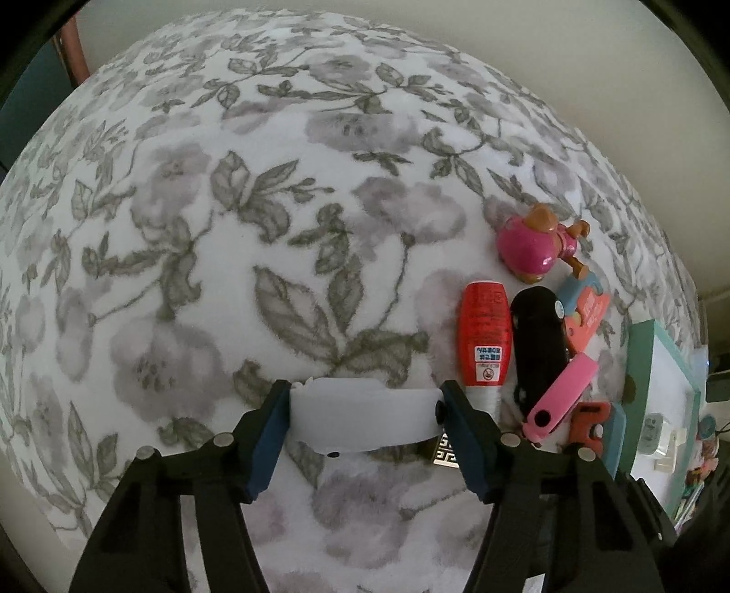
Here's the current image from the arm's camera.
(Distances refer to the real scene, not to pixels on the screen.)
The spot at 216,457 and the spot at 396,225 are 13.8cm apart.
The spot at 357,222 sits 14.7cm from the camera.
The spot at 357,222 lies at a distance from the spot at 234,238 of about 6.7cm.
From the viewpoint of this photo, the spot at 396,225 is 15.0cm away.
